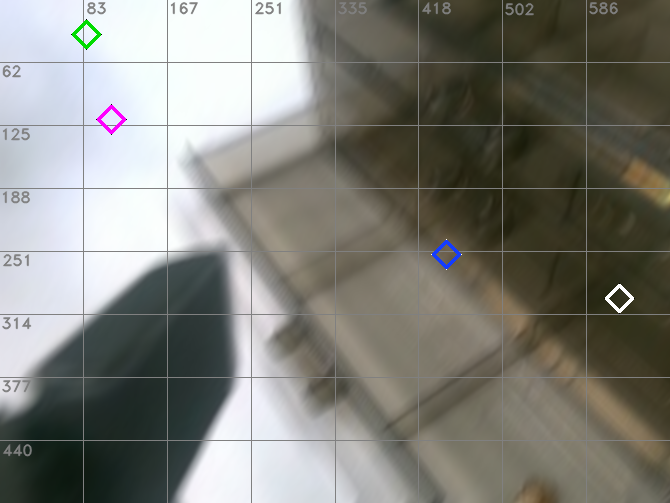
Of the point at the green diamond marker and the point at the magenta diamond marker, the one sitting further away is the point at the green diamond marker.
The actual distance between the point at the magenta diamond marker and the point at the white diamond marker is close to 282 millimeters.
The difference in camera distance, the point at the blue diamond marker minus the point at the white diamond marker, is 83 millimeters.
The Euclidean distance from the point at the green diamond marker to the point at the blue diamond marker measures 298 millimeters.
